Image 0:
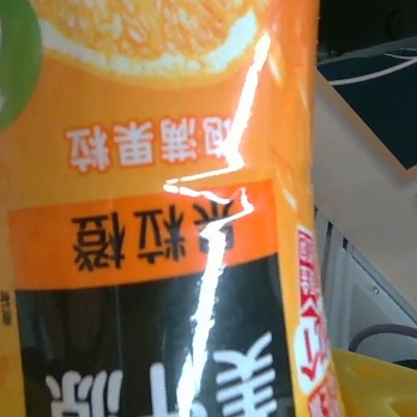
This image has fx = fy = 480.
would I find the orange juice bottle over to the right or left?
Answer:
Left.
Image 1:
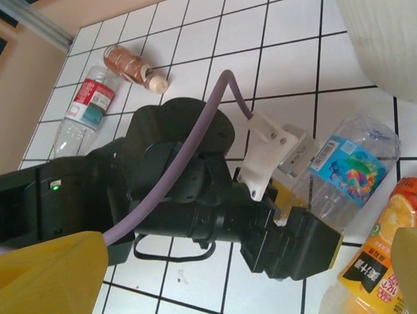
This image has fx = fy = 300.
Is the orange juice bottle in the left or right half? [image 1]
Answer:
Right.
